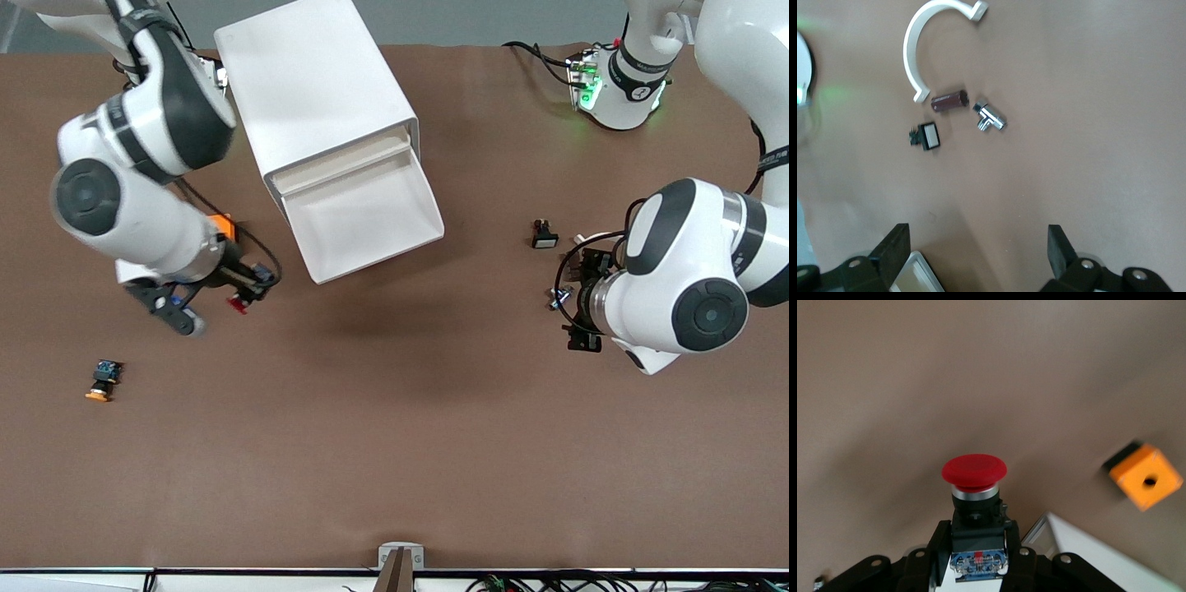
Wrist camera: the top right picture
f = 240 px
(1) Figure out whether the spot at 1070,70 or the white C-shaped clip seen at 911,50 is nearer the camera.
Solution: Should be the spot at 1070,70.
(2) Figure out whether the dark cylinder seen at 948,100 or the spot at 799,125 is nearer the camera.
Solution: Should be the dark cylinder seen at 948,100.
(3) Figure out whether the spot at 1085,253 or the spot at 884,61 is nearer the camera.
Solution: Should be the spot at 1085,253.
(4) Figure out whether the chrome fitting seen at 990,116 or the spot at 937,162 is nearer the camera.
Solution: Should be the chrome fitting seen at 990,116.
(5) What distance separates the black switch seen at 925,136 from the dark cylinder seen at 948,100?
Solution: Just about 8.2 centimetres.
